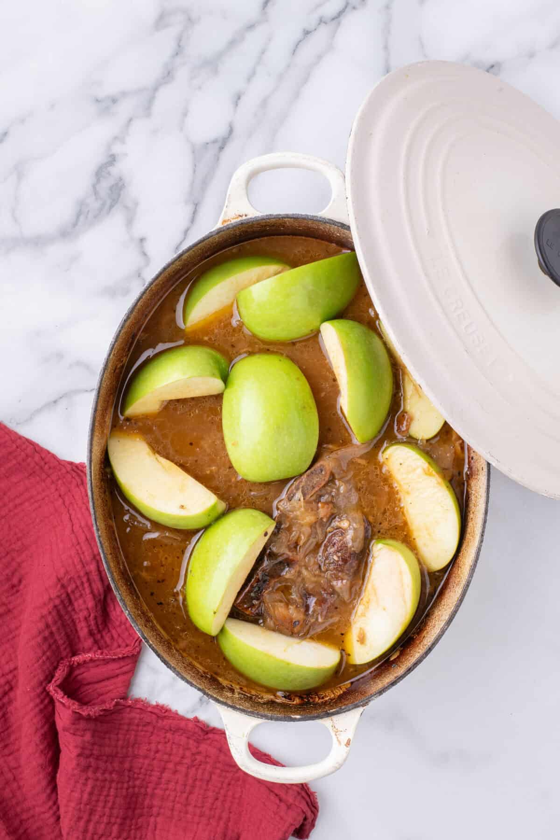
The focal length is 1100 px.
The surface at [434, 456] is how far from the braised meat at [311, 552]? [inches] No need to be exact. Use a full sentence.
The straight-line distance between the braised meat at [311, 552] and the surface at [434, 456] is 4 in.

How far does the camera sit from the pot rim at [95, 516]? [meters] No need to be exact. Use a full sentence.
Measured from the camera, the pot rim at [95, 516] is 0.63 m away.

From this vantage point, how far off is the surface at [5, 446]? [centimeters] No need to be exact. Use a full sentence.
Seen from the camera, the surface at [5, 446] lies at a depth of 70 cm.

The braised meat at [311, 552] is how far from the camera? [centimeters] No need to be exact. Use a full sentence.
Measured from the camera, the braised meat at [311, 552] is 67 cm away.

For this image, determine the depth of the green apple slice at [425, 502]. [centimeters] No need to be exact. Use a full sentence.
The depth of the green apple slice at [425, 502] is 67 cm.

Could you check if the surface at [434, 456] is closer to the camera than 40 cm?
nope

